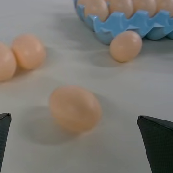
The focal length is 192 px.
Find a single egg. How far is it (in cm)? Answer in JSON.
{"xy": [74, 108], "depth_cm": 14.8}
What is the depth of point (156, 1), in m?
0.324
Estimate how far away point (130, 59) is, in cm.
25.7
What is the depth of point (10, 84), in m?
0.215
